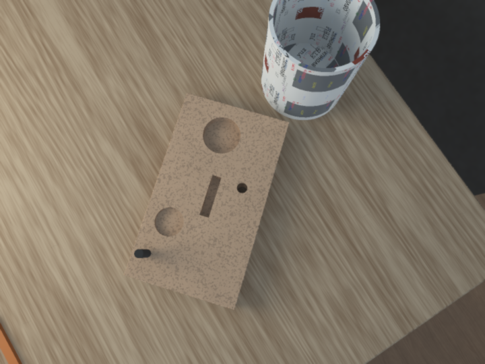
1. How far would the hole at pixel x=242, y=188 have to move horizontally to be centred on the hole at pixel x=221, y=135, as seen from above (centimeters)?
roughly 6cm
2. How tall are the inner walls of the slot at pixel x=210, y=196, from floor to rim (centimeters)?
roughly 1cm
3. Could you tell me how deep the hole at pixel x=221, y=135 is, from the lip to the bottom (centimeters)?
roughly 1cm
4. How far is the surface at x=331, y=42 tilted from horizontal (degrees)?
roughly 90 degrees
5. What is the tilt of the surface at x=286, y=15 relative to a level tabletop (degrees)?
roughly 90 degrees
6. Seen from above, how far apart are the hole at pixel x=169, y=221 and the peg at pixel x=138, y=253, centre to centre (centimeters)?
roughly 4cm
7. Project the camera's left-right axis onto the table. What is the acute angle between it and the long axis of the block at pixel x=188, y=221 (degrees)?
roughly 73 degrees
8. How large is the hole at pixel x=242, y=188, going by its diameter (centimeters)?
roughly 1cm
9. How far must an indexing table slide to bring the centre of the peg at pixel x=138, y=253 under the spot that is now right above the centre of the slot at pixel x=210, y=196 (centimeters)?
roughly 9cm
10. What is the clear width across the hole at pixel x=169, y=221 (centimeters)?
roughly 3cm
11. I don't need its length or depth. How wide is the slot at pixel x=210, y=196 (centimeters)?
roughly 1cm
